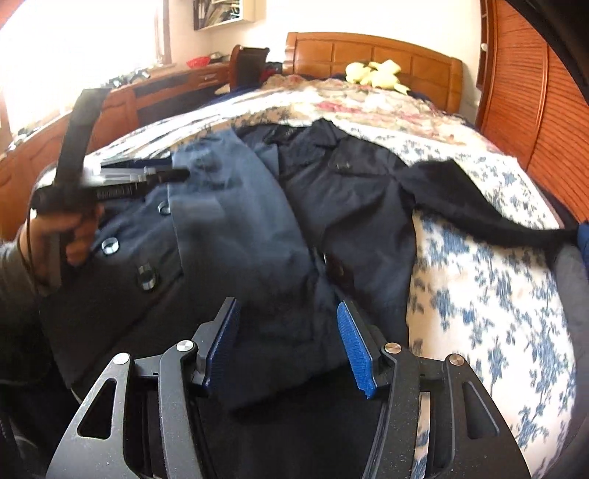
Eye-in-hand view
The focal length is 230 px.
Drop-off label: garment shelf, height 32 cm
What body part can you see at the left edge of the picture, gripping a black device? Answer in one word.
Hand
Of the surface at (431, 304) and the point at (471, 206), which sits deeper in the scene?
The point at (471, 206).
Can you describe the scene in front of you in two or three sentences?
A dark garment is spread out on a bed, with black gripper jaws with blue tips in the foreground. At the left, a person's hand holds another black handheld device. Wooden furniture stands around the room, and bright light comes in from the upper left.
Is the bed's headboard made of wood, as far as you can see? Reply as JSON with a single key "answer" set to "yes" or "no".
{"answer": "yes"}
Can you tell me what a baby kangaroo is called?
A baby kangaroo is called a joey.
From this vantage point, how far off is the surface at (138, 324)? I need it in centimetres. Spell it out.
Fifteen centimetres.
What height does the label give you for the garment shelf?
32 cm
The surface at (158, 196) vs the surface at (310, 91): is the first one farther from the camera?
No.
